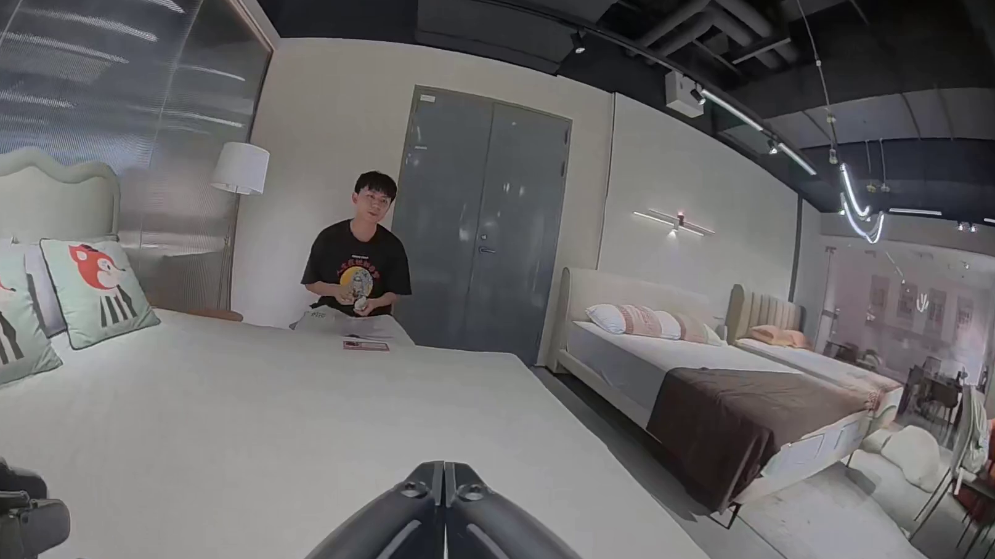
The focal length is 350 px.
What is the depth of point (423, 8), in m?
2.020
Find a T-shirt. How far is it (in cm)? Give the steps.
Location: (374, 267)
Edge pixels: (312, 246), (408, 272)
Size in pixels = sqrt((408 - 312)^2 + (272 - 246)^2) = 99 px
Real size ≈ 49.0 cm
Depth = focal length * real size / size in pixels = 350 * 49.0 / 99 = 173.2 cm
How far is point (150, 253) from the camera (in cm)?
153.8
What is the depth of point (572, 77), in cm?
274.7
